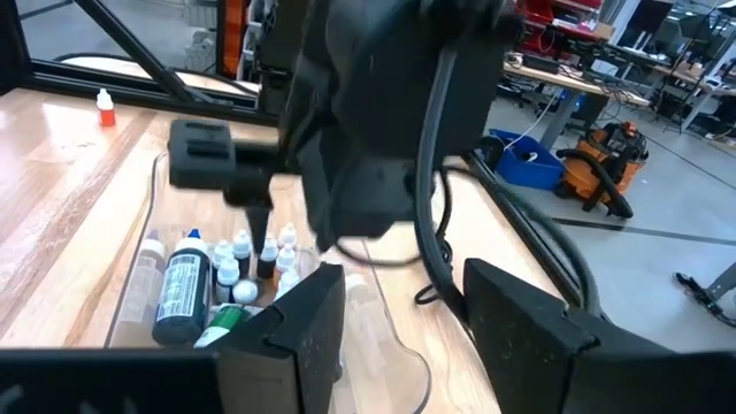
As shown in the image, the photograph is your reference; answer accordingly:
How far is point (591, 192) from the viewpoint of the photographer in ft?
8.671

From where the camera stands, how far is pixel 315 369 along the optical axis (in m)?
0.071

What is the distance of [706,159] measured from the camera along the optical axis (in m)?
4.756

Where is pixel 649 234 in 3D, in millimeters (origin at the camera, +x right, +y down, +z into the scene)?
(1973, 163, 2599)

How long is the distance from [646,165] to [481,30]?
4.785 metres

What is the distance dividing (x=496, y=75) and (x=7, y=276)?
38.0 cm

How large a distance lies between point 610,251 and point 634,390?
2658 mm

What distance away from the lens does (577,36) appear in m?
3.461

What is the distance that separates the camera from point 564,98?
115.30 inches

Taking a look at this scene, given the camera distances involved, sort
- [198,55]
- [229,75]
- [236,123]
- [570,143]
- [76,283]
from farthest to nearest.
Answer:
[570,143], [198,55], [229,75], [236,123], [76,283]

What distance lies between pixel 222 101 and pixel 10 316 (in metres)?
0.415

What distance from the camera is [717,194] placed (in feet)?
12.131

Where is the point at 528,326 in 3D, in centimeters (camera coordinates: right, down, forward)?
(3.1, 2.2, 7.1)

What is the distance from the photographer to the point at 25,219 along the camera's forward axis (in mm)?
340

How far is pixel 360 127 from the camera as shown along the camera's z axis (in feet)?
0.448

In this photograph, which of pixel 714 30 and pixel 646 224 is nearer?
pixel 646 224

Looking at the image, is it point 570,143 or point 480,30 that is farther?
point 570,143
